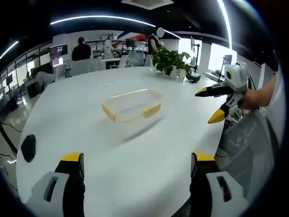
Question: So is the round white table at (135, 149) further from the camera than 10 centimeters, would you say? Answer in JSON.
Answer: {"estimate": true}

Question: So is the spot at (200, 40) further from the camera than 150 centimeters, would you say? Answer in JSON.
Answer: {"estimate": true}

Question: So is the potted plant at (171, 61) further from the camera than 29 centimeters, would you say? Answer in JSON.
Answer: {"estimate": true}

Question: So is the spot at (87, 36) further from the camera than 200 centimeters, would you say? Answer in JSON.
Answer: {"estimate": true}

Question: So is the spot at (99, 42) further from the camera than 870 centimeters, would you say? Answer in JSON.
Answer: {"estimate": false}

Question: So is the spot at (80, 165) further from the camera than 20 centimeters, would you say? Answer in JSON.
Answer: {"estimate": false}

